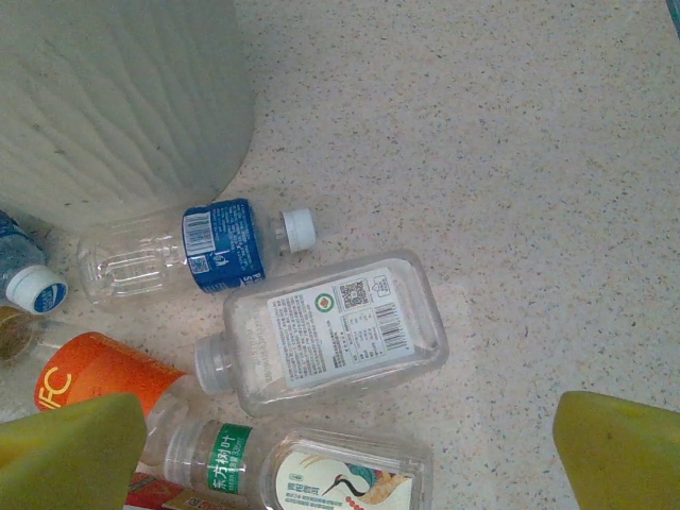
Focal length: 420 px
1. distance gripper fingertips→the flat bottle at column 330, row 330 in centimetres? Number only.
17.8
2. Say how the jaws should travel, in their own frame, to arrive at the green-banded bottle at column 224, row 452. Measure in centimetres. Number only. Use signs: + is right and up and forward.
-7.2, -14.3, +10.4
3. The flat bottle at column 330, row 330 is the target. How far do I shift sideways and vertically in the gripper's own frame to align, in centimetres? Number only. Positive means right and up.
-0.9, -8.9
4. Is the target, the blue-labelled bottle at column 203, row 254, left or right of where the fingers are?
left
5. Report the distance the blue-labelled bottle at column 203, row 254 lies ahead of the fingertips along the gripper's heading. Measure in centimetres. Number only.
17.9
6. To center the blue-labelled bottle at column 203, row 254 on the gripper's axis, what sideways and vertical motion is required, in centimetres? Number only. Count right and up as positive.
-9.3, -4.6
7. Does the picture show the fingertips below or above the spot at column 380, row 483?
above
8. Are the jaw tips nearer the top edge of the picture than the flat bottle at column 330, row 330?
no
